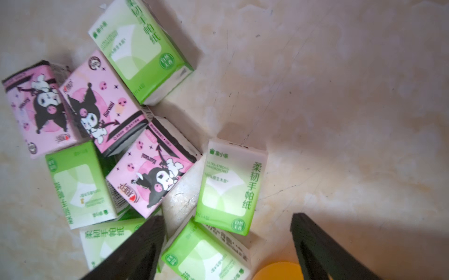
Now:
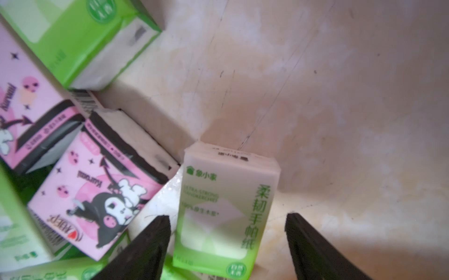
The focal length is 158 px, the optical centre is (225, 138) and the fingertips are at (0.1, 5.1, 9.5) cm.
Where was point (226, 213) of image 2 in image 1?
[233, 181]
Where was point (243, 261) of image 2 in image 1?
[243, 218]
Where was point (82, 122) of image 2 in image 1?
[147, 123]
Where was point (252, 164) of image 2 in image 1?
[250, 149]
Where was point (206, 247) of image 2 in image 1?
[219, 206]
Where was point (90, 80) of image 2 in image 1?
[152, 99]
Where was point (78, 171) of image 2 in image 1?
[142, 154]
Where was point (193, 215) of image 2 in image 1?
[212, 182]
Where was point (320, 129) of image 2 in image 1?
[297, 129]
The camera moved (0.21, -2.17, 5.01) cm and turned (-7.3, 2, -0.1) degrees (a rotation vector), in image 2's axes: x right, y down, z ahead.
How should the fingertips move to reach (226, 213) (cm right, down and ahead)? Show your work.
Same point in image 1: (233, 181)
Lens distortion: small
With the camera's turn undone = (233, 181) rotated by (7.3, -2, 0.1) degrees = (227, 160)
Shift in y = 160 − 213 = -53 px
Pixels from centre = 160 − 138 = 22 px
Depth = (focal length × move down − pixels from centre × move ahead) / shift = (158 × (-2.17) − 22 × 5.01) / (-53) = (-342.86 − 110.22) / (-53) = -453.08 / (-53) = 8.5 cm
Right of the camera ≈ 0.1 cm
Down from the camera ≈ 3.8 cm
From the fingertips = (right, down, depth) − fingertips = (0.1, 3.8, 8.5) − (0.1, 5.1, 9.5) = (0.0, -1.3, -1.0) cm
Between the fingers? maybe
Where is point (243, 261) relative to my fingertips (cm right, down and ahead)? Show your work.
Same point in image 1: (243, 218)
Lens distortion: small
With the camera's turn undone = (243, 218) rotated by (7.3, -2, 0.1) degrees = (237, 194)
Shift in y = 194 − 261 = -67 px
Pixels from centre = 194 − 138 = 56 px
Depth = (focal length × move down − pixels from centre × move ahead) / shift = (158 × (-2.17) − 56 × 5.01) / (-67) = (-342.86 − 280.56) / (-67) = -623.42 / (-67) = 9.3 cm
Right of the camera ≈ 1.1 cm
Down from the camera ≈ 6.8 cm
From the fingertips = (right, down, depth) − fingertips = (1.1, 6.8, 9.3) − (0.1, 5.1, 9.5) = (1.0, 1.7, -0.2) cm
Between the fingers? maybe
